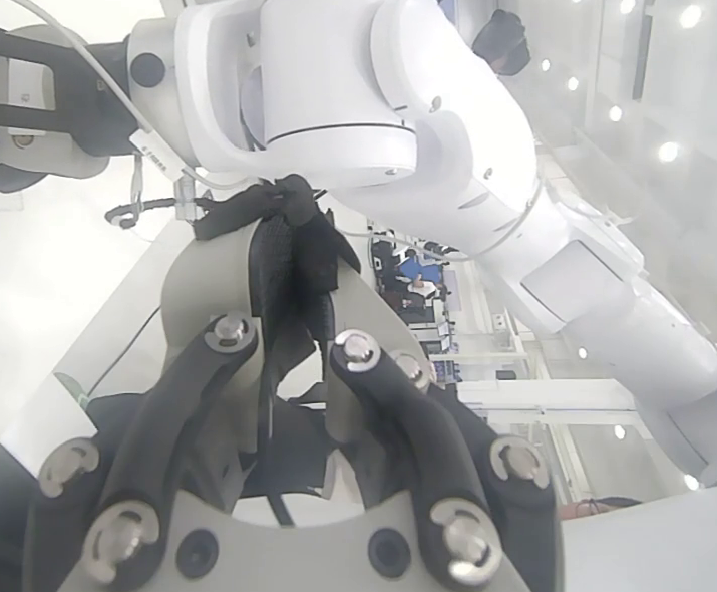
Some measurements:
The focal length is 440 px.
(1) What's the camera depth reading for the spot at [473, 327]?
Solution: 5.48 m
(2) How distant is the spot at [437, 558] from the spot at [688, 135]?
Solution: 5.84 m
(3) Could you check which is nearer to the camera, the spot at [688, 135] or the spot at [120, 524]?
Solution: the spot at [120, 524]
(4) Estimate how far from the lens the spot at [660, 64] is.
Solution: 4.74 m
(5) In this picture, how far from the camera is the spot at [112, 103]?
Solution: 0.18 m
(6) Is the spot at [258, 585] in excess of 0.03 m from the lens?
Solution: yes
